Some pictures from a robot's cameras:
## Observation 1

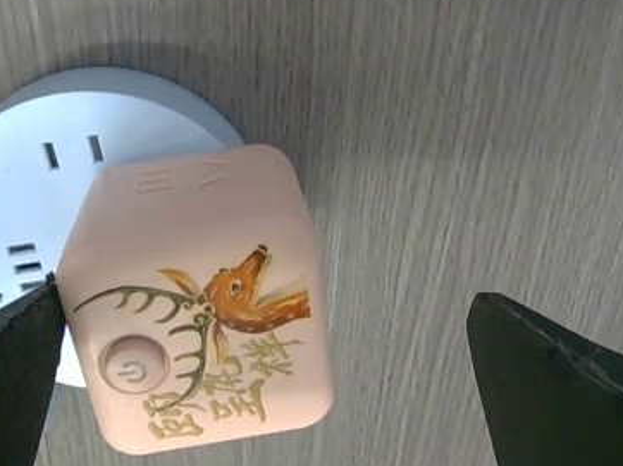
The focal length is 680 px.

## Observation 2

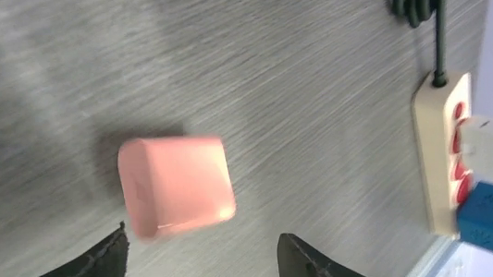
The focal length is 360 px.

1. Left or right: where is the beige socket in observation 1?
left
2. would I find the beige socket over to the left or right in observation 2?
right
